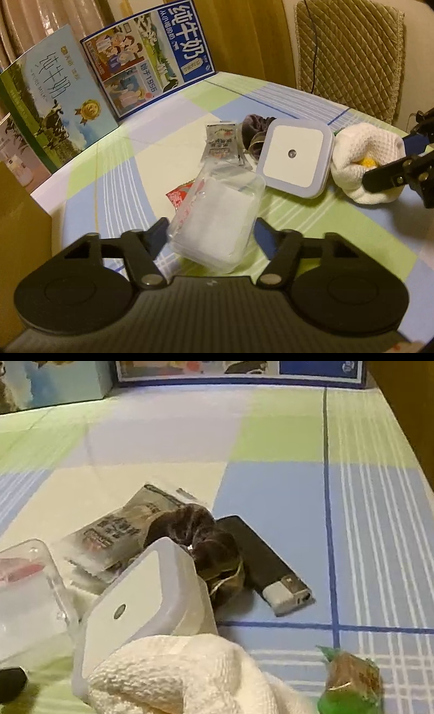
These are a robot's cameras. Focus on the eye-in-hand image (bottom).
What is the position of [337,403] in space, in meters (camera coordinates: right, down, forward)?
(0.120, -0.141, 0.487)

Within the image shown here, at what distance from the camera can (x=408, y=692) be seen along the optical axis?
0.678ft

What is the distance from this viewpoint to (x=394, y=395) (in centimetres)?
62.5

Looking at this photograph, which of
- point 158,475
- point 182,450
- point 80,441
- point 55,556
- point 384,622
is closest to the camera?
point 384,622

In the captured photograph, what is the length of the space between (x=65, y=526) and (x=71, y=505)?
0.090 feet

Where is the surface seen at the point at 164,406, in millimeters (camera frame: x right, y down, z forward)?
(-54, -137, 502)

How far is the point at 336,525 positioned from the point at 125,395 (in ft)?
1.08

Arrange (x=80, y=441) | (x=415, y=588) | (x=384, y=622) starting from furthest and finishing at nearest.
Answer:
(x=80, y=441), (x=415, y=588), (x=384, y=622)

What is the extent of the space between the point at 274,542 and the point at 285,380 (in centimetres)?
29.5

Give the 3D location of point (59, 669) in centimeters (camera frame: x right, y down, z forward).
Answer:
(-7.9, 6.3, 23.2)

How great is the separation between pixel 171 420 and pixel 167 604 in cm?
31.3

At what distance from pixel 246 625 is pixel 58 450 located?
281 mm

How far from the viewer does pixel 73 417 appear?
50.2cm

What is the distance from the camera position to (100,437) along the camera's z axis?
454mm

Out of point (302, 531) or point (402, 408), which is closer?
point (302, 531)

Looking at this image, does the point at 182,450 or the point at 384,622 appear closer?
the point at 384,622

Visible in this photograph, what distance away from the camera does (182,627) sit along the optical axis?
0.18 metres

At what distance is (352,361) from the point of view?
504 mm

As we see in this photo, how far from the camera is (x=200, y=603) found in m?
0.20

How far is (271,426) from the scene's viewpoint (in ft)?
1.45

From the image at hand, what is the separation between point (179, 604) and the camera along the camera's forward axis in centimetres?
18.8

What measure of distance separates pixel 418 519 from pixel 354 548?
61mm

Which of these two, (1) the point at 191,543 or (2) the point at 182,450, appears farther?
(2) the point at 182,450
